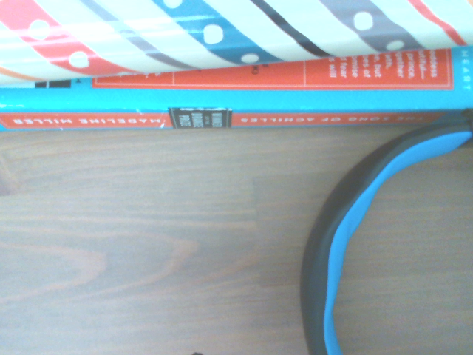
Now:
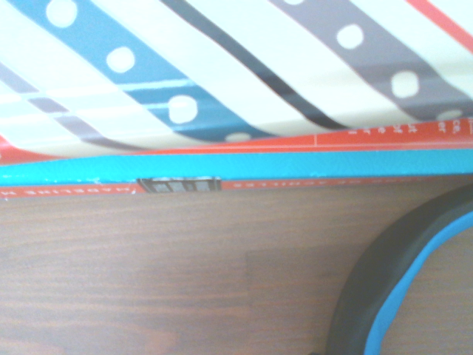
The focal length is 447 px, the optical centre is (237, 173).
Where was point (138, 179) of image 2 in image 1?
[169, 108]
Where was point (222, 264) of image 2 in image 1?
[234, 187]
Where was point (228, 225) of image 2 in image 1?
[239, 157]
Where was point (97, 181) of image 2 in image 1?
[138, 109]
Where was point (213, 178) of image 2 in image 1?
[226, 109]
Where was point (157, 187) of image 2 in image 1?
[181, 119]
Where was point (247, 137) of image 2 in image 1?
[257, 58]
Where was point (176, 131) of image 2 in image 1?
[209, 49]
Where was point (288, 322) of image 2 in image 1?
[287, 233]
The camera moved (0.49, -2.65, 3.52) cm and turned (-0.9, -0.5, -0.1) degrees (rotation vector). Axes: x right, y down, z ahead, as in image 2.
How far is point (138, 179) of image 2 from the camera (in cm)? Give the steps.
Same point in image 1: (169, 108)
Lens distortion: small
Corrected for the turn = (169, 108) rotated by (0.9, 0.5, 0.1) degrees = (173, 101)
Disparity in y = 101 - 179 = -78 px
Pixels from centre = 101 - 173 = -72 px
Depth = (focal length × move down - pixels from centre × move ahead) / disparity = (447 × (-2.65) - (-72) × 3.52) / (-78) = (-1184.55 - (-253.44)) / (-78) = -931.11 / (-78) = 11.9 cm
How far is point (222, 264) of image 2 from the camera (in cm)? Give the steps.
Same point in image 1: (234, 187)
Lens distortion: small
Corrected for the turn = (234, 187) rotated by (0.9, 0.5, 0.1) degrees = (238, 180)
Disparity in y = 180 - 264 = -84 px
Pixels from centre = 180 - 173 = 7 px
Depth = (focal length × move down - pixels from centre × move ahead) / disparity = (447 × (-2.65) - 7 × 3.52) / (-84) = (-1184.55 - 24.64) / (-84) = -1209.19 / (-84) = 14.4 cm
